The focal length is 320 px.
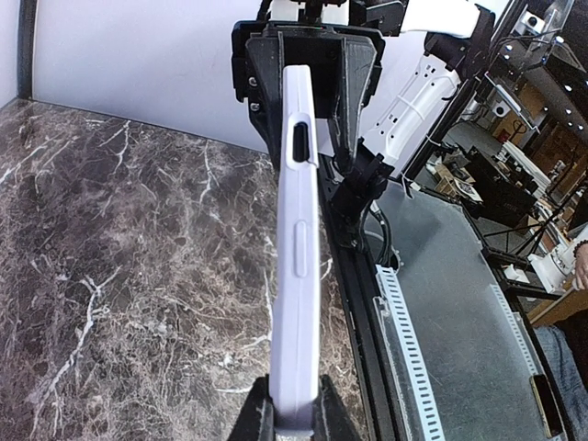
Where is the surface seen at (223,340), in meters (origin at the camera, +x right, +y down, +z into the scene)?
(-0.072, 0.136, 0.341)

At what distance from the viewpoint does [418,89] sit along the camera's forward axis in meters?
0.43

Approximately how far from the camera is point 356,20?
236mm

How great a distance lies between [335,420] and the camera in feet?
0.21

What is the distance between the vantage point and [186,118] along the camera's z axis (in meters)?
0.67

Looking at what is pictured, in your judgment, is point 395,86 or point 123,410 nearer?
point 123,410

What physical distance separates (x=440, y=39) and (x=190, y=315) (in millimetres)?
528

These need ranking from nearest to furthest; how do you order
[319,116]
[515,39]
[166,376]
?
1. [319,116]
2. [166,376]
3. [515,39]

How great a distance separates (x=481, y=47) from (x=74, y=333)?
2.089 ft

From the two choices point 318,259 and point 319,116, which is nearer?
point 318,259

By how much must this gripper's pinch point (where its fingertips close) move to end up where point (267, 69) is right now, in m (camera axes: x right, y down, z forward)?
(-0.013, -0.138, 0.068)

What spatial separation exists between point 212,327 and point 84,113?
0.51 meters

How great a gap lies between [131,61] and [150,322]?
1.780 feet

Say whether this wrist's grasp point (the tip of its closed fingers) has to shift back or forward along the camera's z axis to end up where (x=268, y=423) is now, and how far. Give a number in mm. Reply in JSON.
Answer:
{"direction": "back", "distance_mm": 25}

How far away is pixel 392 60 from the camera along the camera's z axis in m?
0.62

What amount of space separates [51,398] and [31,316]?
0.10 metres

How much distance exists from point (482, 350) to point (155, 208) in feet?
2.04

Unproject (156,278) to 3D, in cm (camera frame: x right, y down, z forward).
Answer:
(-15.9, 7.0, 36.1)

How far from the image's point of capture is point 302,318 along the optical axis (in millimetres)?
84

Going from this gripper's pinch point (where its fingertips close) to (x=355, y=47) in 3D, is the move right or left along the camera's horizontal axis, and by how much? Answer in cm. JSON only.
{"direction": "right", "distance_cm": 3.8}

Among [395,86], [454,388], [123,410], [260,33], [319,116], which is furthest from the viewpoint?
[395,86]

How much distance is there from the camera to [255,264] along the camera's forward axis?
442 millimetres

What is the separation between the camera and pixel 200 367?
305 mm

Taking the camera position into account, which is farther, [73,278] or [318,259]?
[73,278]

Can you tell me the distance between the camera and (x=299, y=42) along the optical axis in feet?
0.56

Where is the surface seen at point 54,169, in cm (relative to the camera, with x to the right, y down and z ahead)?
(-37.1, -8.3, 40.6)

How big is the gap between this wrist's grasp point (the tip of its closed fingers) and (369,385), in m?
0.33
